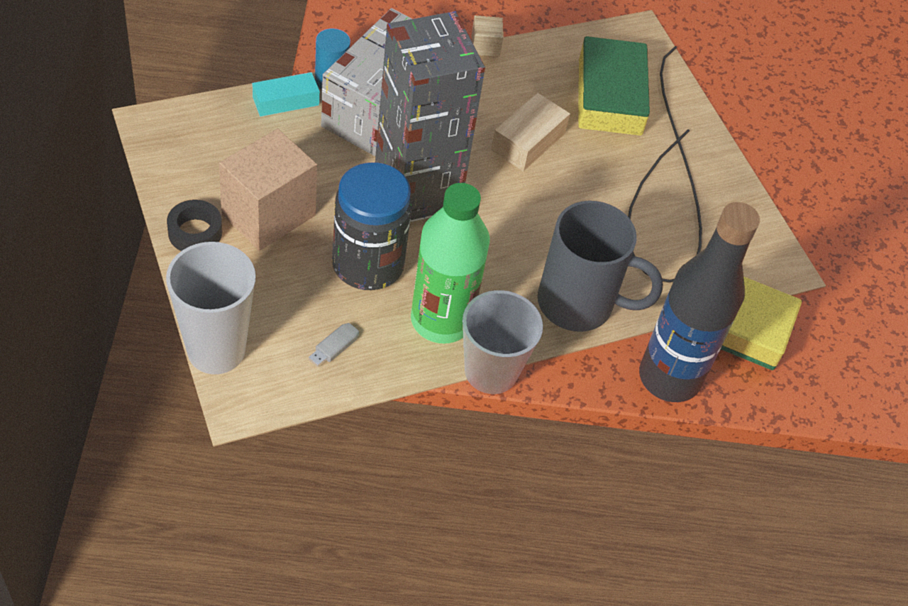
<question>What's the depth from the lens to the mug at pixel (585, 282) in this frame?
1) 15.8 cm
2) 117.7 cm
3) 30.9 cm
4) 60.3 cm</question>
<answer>2</answer>
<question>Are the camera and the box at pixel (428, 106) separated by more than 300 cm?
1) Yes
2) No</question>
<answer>2</answer>
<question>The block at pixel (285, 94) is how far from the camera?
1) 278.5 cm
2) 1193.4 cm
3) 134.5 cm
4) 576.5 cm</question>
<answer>3</answer>
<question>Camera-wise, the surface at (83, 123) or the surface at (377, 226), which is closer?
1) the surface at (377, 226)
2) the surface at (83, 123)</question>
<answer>1</answer>
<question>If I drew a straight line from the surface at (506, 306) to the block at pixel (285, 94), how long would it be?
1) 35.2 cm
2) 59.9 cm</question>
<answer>1</answer>
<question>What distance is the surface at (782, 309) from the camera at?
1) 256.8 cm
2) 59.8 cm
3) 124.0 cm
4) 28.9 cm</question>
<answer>3</answer>
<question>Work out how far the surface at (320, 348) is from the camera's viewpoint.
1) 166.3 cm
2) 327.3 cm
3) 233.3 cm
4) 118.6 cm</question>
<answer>4</answer>
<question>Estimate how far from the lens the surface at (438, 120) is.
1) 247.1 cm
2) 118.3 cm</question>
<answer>2</answer>
